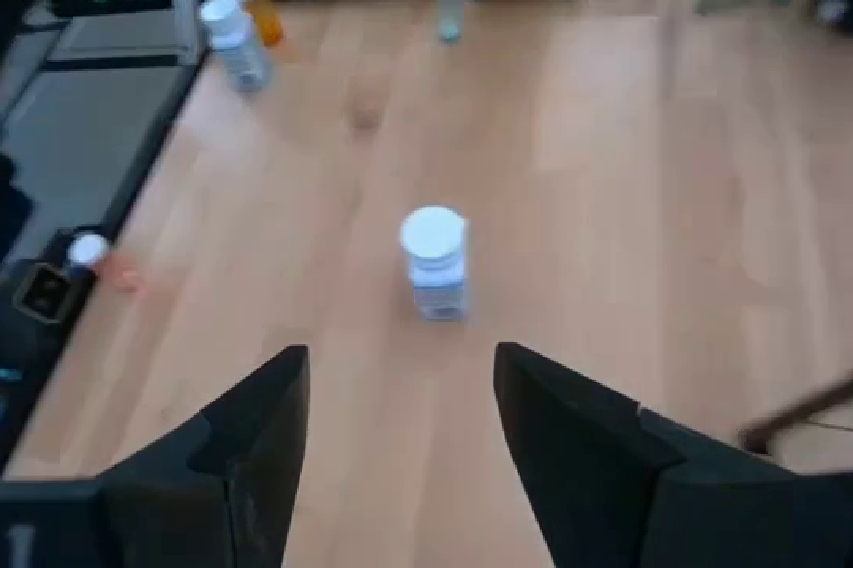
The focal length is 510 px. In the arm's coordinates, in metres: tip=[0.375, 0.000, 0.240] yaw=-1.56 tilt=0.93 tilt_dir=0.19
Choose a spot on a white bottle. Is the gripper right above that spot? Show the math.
White bottle: pixel (435, 227)
Where the gripper would land: (468, 513)
Offset right in the image ≈ 0.000 m
Offset up in the image ≈ 0.155 m
Image right, in the arm's axes = (cos(yaw), sin(yaw)) = (cos(-1.56), sin(-1.56)) = (0.011, -1.000)
Image up, in the arm's axes = (-sin(yaw), cos(yaw)) = (1.000, 0.011)
Move = offset right × image right + offset up × image up = 0.000 × (0.011, -1.000) + 0.155 × (1.000, 0.011) = (0.155, 0.002) m
New position = tip + move = (0.375, 0.000) + (0.155, 0.002) = (0.530, 0.002) m
Length of the move = √(0.155² + 0.002²) = 0.155 m
Lined up (within 0.02 m)? 0.155 ≥ 0.02, so no
